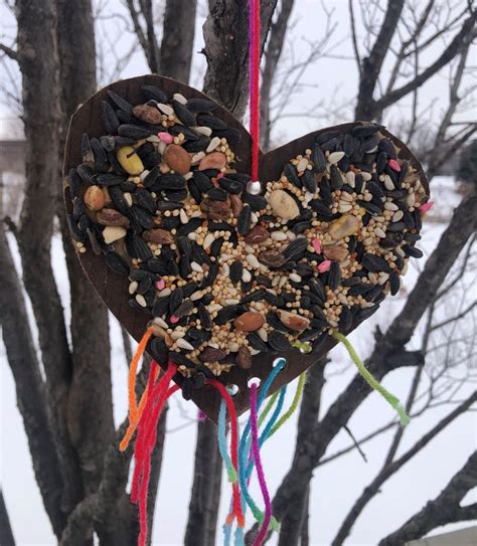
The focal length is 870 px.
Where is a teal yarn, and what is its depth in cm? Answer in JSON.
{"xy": [247, 448], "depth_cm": 35.7}
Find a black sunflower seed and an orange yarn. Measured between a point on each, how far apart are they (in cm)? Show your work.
Black sunflower seed: at (134, 132), depth ≈ 31.7 cm
Orange yarn: at (132, 391), depth ≈ 33.5 cm
Gap across the image ≈ 9.7 cm
Depth gap = 33.5 − 31.7 = 1.8 cm
Straight-line distance = √(gap across the image² + depth gap²) = √(9.7² + 1.8²) = 9.9 cm
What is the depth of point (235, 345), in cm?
35.1
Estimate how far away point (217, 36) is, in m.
0.349
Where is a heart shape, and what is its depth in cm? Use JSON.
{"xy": [245, 226], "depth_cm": 33.9}
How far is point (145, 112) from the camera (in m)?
0.316
